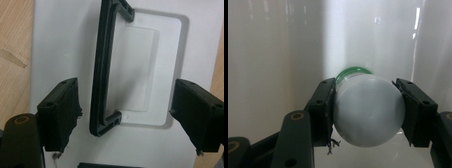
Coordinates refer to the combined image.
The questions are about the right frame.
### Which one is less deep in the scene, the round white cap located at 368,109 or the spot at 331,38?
the round white cap located at 368,109

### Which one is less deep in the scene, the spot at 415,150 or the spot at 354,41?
the spot at 354,41

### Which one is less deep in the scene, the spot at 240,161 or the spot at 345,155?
the spot at 240,161

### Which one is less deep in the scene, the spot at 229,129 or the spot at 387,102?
the spot at 387,102

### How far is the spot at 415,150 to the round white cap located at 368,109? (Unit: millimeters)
123 millimeters

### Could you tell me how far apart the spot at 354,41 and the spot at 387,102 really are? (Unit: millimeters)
70 millimeters

